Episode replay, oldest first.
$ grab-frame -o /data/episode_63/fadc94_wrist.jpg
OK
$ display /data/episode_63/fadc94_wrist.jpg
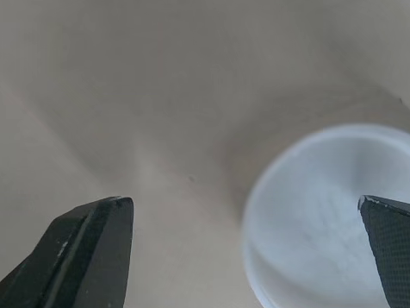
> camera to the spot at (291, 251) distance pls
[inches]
4.2
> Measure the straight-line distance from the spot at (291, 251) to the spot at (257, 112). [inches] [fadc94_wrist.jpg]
1.8
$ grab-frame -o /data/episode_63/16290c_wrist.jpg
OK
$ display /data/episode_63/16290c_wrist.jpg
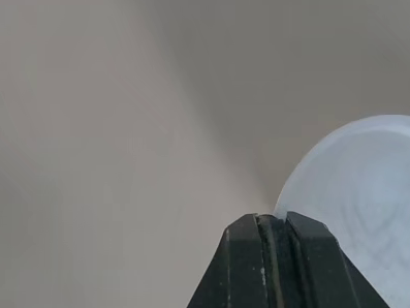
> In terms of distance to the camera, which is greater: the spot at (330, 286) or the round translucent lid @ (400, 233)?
round translucent lid @ (400, 233)
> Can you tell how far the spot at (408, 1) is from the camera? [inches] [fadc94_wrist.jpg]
4.3
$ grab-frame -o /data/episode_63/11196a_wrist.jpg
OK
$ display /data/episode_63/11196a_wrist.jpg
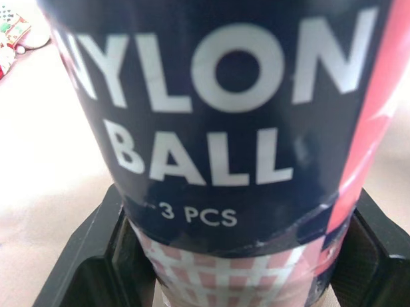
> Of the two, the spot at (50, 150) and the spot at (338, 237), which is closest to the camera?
spot at (338, 237)
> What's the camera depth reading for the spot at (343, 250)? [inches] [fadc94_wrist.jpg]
4.2
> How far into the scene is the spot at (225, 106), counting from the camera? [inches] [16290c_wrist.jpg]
4.8
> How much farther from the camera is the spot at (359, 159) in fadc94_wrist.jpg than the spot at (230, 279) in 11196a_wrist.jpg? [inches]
1.9
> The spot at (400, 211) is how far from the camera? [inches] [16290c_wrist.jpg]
4.4
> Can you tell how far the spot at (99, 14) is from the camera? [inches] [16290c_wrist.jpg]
4.9
